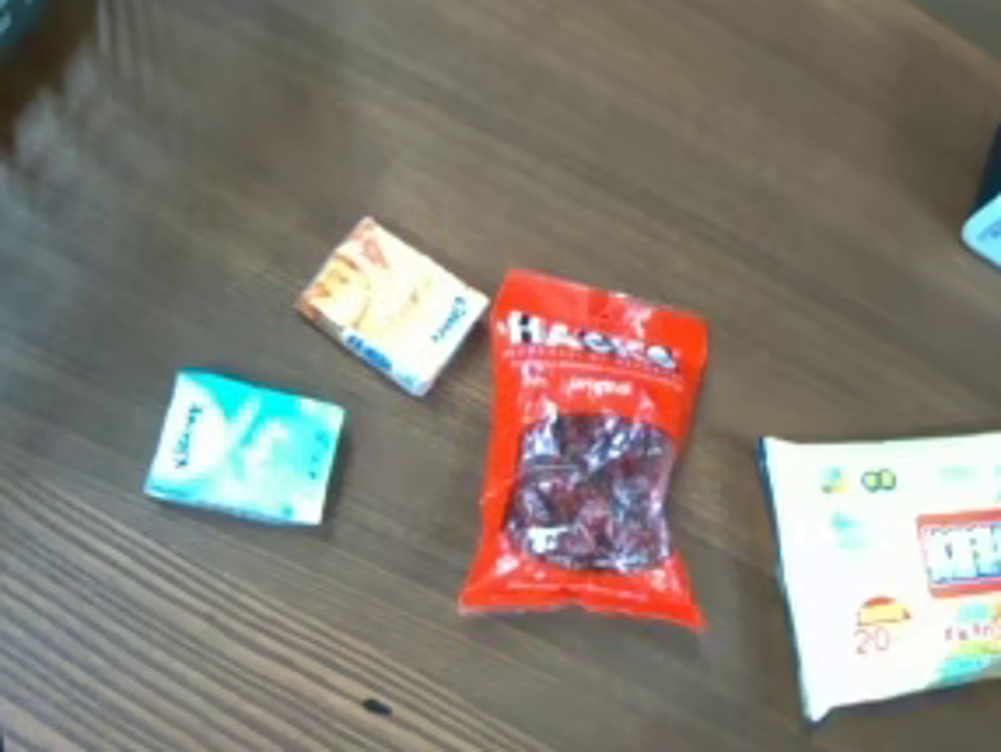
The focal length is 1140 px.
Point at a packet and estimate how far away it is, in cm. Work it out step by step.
Pixel: (596, 355)
Endpoints: (581, 605), (605, 294)
Span in pixels = √((605 - 581)² + (605 - 294)²) = 312 px
Actual span ≈ 15.2 cm
Distance = focal length · actual span / span in pixels = 1140 · 15.2 / 312 = 55.5 cm
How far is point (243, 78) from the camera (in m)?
0.570
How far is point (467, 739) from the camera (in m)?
0.500
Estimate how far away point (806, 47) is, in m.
0.690
